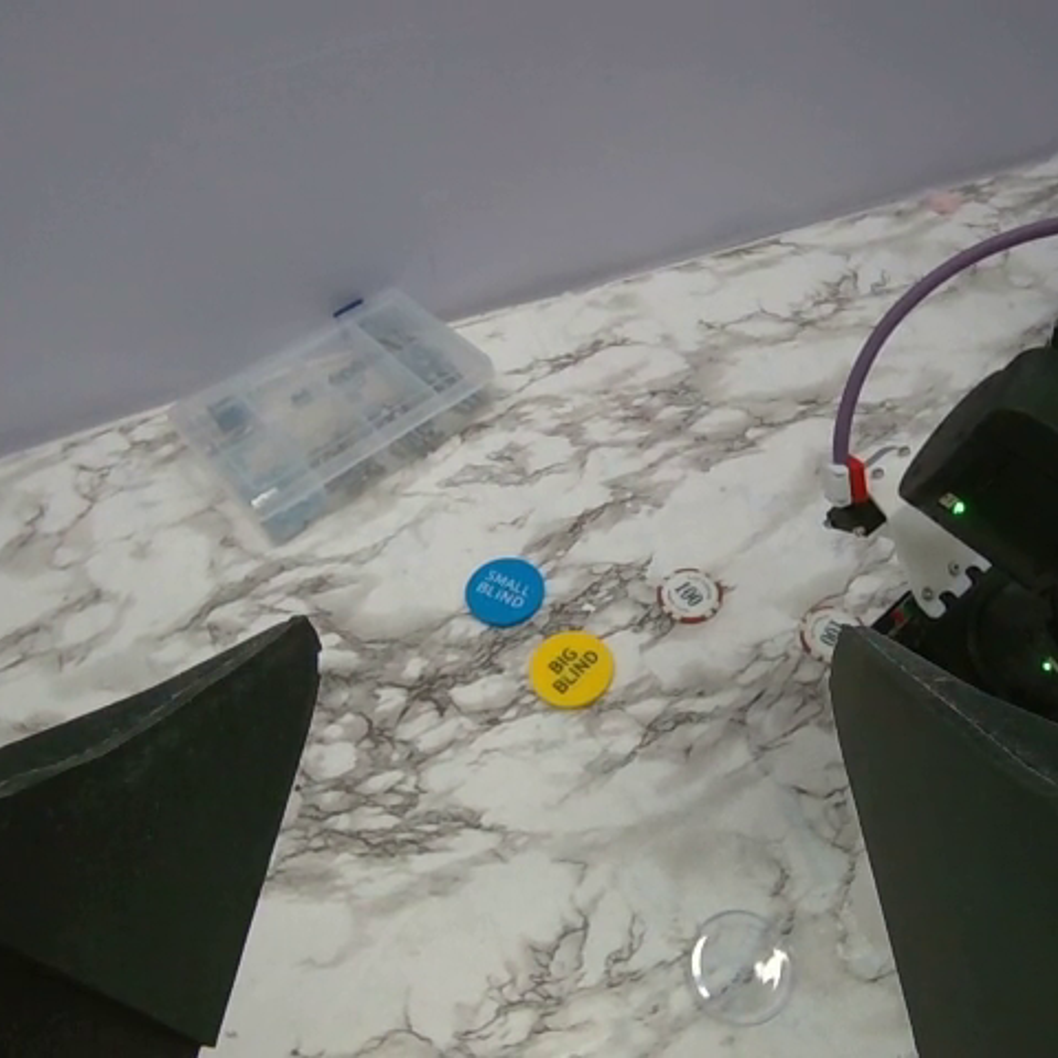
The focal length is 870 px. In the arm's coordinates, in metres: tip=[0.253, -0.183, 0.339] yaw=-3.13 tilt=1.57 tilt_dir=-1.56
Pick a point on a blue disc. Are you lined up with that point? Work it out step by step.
Blue disc: at (508, 585)
Going straight down, the gripper lands at: (626, 1028)
Offset right in the picture ~ -0.071 m
Offset up in the picture ~ 0.251 m
Picture right, in the arm's axes = (cos(yaw), sin(yaw)) = (cos(-3.13), sin(-3.13)) = (-1.000, -0.012)
Picture up, in the arm's axes = (-sin(yaw), cos(yaw)) = (0.012, -1.000)
Move = offset right * picture right + offset up * picture up = -0.071 * (-1.000, -0.012) + 0.251 * (0.012, -1.000) = (0.074, -0.250) m
New position = tip + move = (0.253, -0.183) + (0.074, -0.250) = (0.327, -0.433) m
Distance to move = sqrt(0.074**2 + (-0.250)**2) = 0.261 m
Lined up (within 0.02 m)? 0.261 >= 0.02, so no
